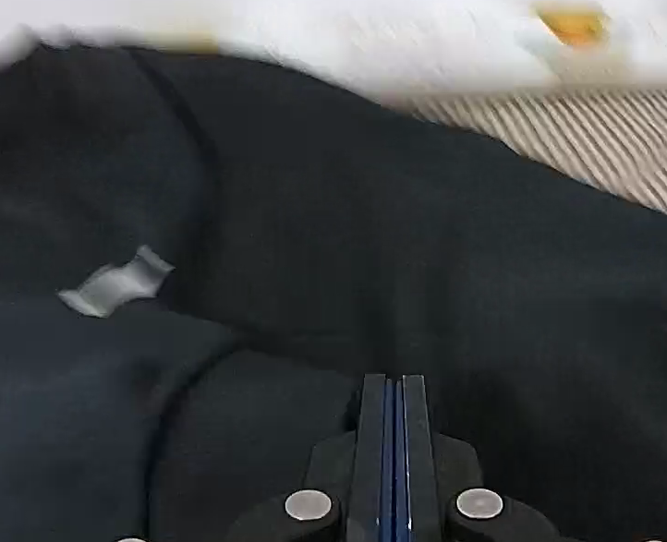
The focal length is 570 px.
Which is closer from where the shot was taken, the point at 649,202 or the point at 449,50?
the point at 649,202

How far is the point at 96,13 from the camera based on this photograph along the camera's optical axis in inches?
12.42

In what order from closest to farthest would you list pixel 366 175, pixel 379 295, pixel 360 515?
1. pixel 360 515
2. pixel 379 295
3. pixel 366 175

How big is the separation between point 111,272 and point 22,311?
0.05 meters

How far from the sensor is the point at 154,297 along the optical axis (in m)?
0.24

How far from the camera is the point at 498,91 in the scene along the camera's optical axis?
324mm

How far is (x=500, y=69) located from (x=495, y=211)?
0.373 feet

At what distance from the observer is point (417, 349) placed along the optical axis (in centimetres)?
21.5

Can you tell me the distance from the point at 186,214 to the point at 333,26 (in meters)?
0.15

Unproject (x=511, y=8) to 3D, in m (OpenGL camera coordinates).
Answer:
(0.112, 0.170, -0.333)

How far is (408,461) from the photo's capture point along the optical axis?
0.09 m

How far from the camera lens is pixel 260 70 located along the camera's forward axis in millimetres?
309

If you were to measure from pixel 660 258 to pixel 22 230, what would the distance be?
0.32 meters

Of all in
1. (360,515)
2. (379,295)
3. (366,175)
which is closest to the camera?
(360,515)

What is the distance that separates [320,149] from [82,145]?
13.5cm

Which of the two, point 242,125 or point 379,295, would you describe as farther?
point 242,125

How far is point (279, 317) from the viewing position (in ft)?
0.78

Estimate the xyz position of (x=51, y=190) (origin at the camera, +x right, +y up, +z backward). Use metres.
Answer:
(-0.161, 0.044, -0.297)

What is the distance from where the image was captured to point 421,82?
0.32m

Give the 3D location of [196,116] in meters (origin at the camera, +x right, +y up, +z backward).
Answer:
(-0.077, 0.084, -0.305)

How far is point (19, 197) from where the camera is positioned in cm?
29.8
